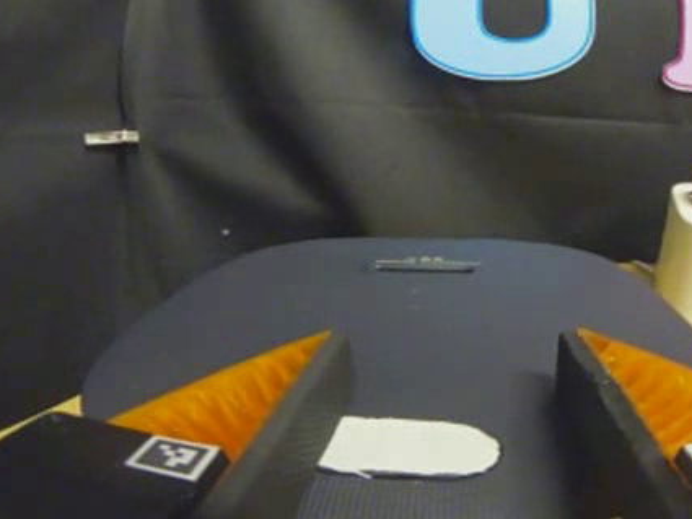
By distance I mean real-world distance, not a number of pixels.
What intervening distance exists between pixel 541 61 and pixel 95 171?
33.94 inches

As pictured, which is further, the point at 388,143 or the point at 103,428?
the point at 388,143

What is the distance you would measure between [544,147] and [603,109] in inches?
4.72

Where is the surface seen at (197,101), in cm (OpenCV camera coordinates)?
(-29.2, -32.2, 92.0)

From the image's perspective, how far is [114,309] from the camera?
3.517 ft

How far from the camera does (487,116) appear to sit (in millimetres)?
791

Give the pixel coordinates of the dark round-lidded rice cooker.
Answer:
[422,335]

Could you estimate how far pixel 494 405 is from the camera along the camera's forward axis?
0.15 metres

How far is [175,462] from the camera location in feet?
0.28

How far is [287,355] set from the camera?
0.498 ft

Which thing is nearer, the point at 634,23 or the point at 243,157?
the point at 634,23

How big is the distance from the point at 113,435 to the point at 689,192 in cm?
66.0

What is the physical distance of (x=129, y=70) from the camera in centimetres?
91.3

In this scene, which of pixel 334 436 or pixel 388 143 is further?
pixel 388 143

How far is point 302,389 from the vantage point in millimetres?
125

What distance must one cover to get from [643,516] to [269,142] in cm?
91.2

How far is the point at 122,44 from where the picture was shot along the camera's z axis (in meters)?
0.89

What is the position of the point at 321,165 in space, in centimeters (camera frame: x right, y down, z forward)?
(-4.5, -18.4, 89.0)
